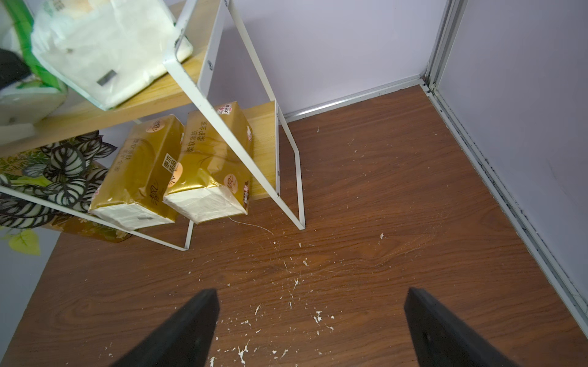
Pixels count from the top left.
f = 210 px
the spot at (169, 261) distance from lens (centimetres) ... 49.7
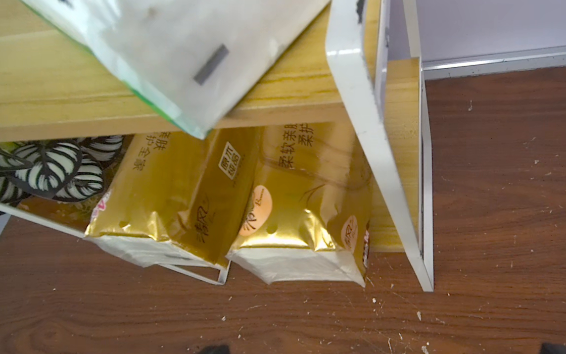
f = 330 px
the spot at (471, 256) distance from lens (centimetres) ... 37.7
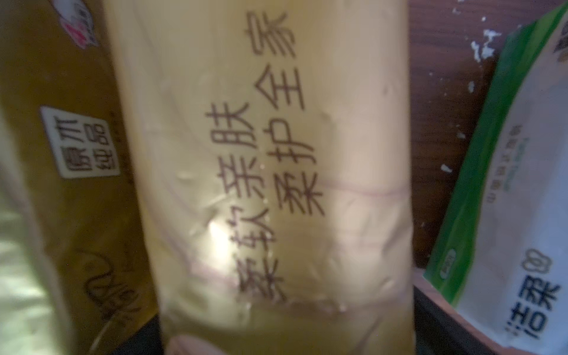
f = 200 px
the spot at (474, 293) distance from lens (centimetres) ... 8.7
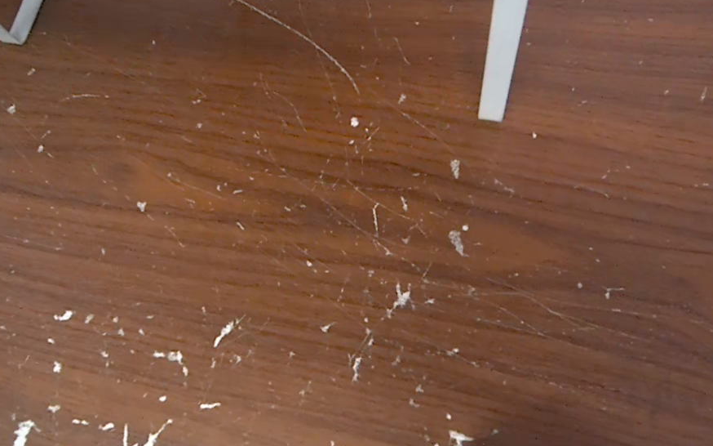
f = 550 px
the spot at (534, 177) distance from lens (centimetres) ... 28.6
